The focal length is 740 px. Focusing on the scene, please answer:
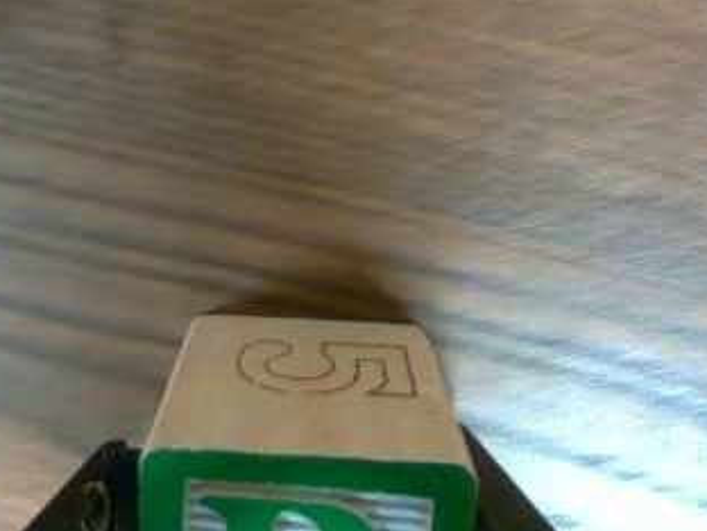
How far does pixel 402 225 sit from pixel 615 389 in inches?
1.41

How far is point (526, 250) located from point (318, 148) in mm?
29

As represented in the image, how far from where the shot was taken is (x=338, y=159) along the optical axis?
90 mm

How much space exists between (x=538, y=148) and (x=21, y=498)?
0.278 ft

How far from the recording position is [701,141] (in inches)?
3.63

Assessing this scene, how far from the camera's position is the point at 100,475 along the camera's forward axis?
0.077 m

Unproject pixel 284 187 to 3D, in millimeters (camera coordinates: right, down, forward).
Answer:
(-9, -10, 91)

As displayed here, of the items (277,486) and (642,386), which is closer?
(277,486)

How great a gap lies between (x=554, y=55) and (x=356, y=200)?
0.029 meters

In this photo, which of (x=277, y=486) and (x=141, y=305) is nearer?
(x=277, y=486)

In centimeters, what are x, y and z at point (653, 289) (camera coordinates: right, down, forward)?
(3.7, 0.3, 9.8)

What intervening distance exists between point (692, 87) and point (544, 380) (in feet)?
0.132

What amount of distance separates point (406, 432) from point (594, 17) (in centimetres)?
5.2

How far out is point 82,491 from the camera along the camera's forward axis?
0.074 meters

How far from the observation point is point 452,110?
8.9 centimetres

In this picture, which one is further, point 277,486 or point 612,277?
point 612,277

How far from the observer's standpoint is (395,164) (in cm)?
9.1

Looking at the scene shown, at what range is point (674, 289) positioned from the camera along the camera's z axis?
98 mm

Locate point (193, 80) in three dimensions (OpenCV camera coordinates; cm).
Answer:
(-1.9, -2.2, 8.6)

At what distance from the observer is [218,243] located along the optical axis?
0.303ft

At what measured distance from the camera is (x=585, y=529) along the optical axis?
10.8cm
